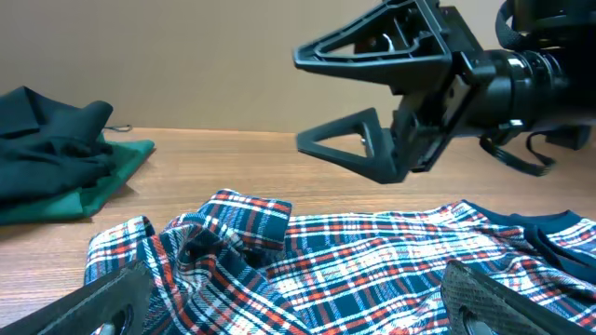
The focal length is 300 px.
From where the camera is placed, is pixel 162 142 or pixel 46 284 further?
pixel 162 142

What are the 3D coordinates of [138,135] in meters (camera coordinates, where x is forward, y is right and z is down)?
(0.533, -0.286, -0.058)

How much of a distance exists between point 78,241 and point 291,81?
419 millimetres

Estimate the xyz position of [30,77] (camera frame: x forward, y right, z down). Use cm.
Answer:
(49.2, -44.3, -14.9)

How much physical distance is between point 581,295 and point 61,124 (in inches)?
24.25

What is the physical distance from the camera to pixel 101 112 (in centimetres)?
41.0

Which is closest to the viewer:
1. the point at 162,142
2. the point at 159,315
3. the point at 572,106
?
the point at 572,106

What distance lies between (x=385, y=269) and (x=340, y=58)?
0.771ft

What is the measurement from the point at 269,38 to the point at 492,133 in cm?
42.7

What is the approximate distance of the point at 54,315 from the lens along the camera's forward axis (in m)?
0.061

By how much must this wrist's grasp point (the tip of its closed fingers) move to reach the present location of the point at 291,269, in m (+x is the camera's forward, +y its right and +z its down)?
(0.209, -0.007, 0.068)

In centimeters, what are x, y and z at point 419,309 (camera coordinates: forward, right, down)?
(28.2, 11.3, 13.3)

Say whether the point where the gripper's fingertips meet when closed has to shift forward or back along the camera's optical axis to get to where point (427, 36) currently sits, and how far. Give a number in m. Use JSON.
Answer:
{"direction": "forward", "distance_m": 0.054}

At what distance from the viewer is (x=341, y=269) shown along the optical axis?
0.312 meters

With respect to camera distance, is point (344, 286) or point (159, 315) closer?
point (159, 315)

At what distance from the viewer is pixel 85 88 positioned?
0.517 meters

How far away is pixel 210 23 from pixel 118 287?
0.509 metres

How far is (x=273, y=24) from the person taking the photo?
1.695 feet

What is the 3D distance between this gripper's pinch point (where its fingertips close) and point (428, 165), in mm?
160

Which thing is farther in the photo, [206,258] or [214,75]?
[214,75]

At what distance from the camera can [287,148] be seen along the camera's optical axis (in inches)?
22.36

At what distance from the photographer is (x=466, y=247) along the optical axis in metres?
0.379

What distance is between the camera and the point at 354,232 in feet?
1.161

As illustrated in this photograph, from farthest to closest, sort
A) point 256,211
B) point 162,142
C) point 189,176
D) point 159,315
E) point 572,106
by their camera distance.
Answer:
1. point 162,142
2. point 189,176
3. point 256,211
4. point 159,315
5. point 572,106

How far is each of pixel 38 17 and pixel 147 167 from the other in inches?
10.94

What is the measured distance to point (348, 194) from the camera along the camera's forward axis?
458 mm

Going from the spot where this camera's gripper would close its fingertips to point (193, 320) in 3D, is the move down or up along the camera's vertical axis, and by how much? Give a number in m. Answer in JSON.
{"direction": "down", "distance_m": 0.089}
